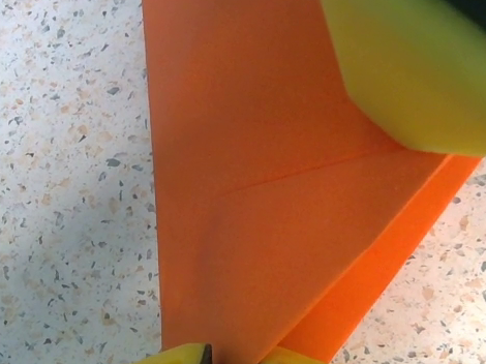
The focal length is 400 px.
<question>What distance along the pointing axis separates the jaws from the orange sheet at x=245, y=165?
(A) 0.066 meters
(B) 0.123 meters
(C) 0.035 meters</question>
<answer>C</answer>
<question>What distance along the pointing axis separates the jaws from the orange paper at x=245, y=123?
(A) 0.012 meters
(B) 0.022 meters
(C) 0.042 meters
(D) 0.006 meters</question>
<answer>C</answer>
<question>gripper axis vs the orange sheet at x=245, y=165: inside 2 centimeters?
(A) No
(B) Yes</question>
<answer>A</answer>
